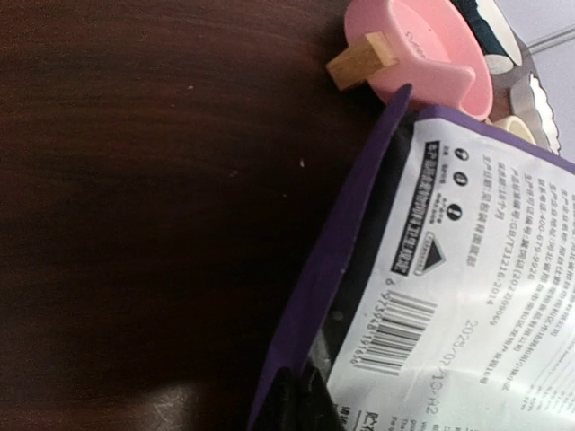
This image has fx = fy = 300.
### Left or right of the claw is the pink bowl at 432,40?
right

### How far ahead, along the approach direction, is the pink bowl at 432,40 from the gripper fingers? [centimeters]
18.7

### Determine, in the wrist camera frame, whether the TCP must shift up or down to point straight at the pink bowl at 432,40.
up

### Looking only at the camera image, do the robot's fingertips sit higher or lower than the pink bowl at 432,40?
lower

